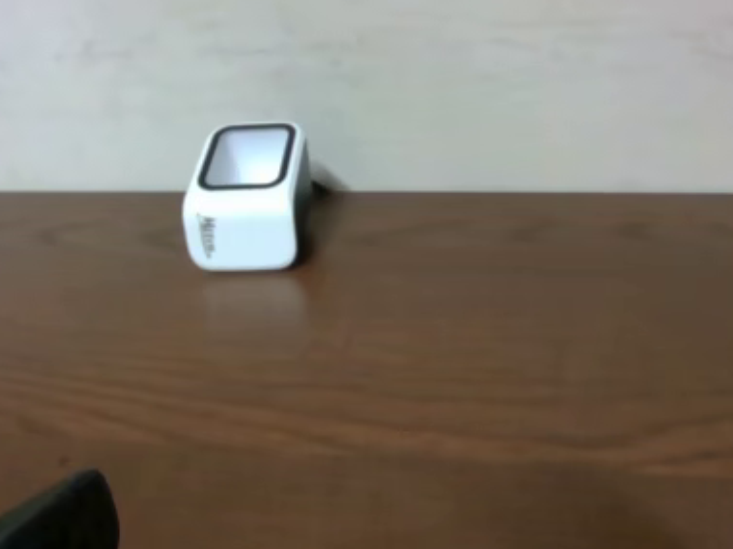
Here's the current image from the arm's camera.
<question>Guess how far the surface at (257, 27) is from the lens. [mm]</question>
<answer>It's roughly 549 mm from the lens.</answer>
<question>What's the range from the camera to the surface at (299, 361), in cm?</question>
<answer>Approximately 39.7 cm.</answer>
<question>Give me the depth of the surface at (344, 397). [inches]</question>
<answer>Maybe 14.3 in.</answer>
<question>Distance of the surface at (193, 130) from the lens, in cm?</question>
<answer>Estimated at 61.1 cm.</answer>
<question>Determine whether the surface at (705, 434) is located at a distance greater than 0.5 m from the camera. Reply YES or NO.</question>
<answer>NO.</answer>
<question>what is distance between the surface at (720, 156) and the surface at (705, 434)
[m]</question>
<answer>My estimate is 0.300 m.</answer>
